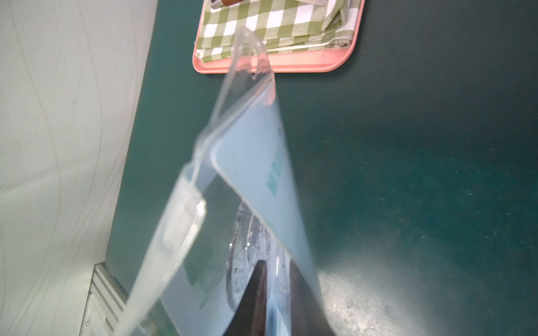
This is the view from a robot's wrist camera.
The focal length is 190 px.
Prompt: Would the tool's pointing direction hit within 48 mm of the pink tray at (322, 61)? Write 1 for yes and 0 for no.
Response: 0

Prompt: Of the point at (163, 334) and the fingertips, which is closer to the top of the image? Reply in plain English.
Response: The fingertips are closer to the top edge than the point at (163, 334).

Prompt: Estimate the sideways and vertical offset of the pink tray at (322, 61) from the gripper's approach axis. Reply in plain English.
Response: The in-plane displacement from the gripper axis to the pink tray at (322, 61) amounts to 0.061 m right and 0.090 m up.

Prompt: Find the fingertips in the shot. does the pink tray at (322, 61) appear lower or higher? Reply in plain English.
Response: In the shot, the pink tray at (322, 61) appears higher than the fingertips.

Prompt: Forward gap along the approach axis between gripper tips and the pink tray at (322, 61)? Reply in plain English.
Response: For the fingertips to be even with the pink tray at (322, 61), the arm must advance 0.223 m.

